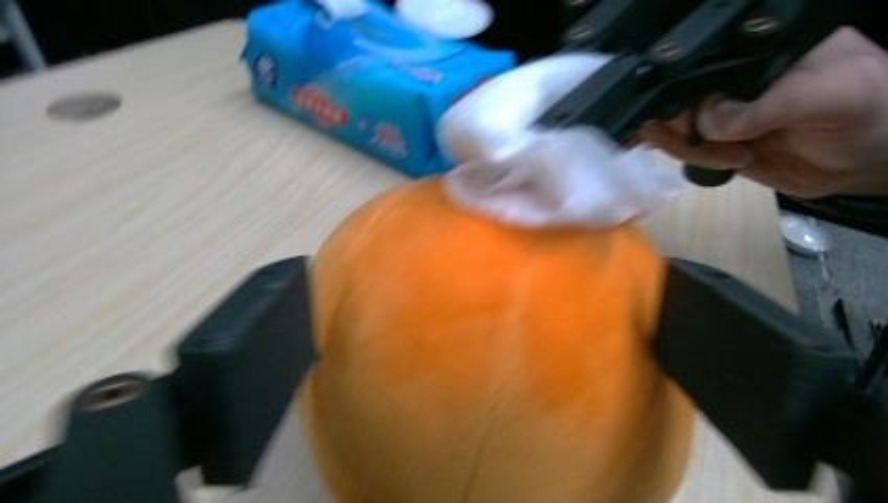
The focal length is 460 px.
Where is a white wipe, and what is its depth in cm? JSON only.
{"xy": [541, 177], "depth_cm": 10.5}
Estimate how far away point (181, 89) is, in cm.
39.6
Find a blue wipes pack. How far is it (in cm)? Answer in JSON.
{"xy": [365, 76], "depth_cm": 30.1}
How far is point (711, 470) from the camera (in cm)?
18.1
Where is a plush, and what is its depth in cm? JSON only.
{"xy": [489, 392], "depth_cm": 8.2}
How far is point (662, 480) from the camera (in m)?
0.093
